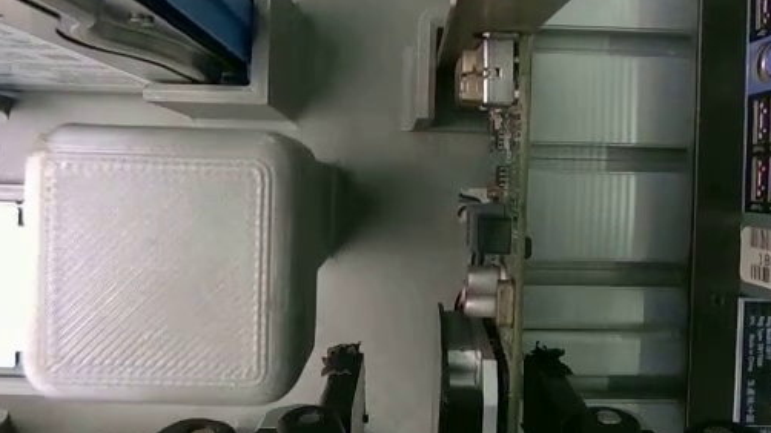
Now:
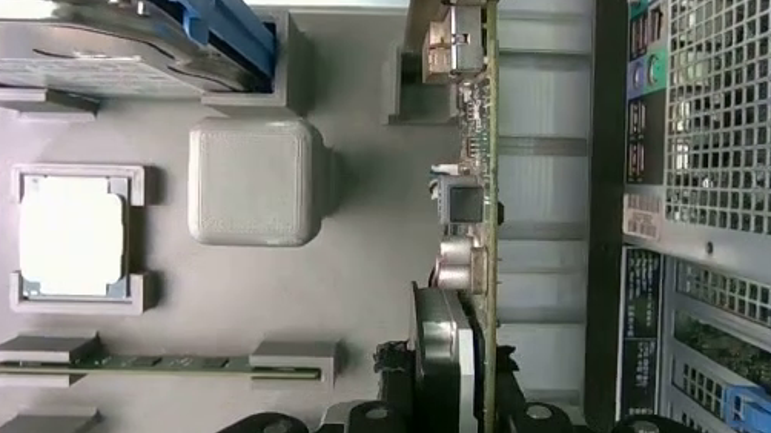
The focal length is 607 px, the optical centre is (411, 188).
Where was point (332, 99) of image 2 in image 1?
[337, 94]
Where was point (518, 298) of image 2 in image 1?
[581, 361]
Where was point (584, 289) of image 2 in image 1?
[677, 352]
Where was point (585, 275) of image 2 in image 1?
[685, 337]
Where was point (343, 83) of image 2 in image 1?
[350, 72]
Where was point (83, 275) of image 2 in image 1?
out of view
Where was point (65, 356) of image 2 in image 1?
out of view
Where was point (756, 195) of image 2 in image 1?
out of view
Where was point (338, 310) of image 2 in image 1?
hidden
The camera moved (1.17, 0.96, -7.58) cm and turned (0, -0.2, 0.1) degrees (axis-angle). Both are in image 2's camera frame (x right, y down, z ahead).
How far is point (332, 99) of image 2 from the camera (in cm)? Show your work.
Same point in image 1: (337, 94)
Lens distortion: small
Corrected for the turn = (337, 94) rotated by (0, 0.2, -0.1) degrees = (339, 94)
Disparity in x = 339 - 332 = 7 px, too small to triangulate
Depth by eye ≈ 27.6 cm
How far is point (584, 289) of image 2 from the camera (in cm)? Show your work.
Same point in image 1: (677, 352)
Lens distortion: small
Corrected for the turn = (677, 352) rotated by (0, 0.2, -0.1) degrees = (680, 352)
Disparity in x = 680 - 584 = 96 px
Pixels from centre = 680 - 411 = 269 px
Depth = (focal length * move right - pixels from centre * move ahead) / disparity = (607 * 1.17 - 269 * (-7.58)) / 96 = (710.19 - (-2039.02)) / 96 = 2749.21 / 96 = 28.6 cm
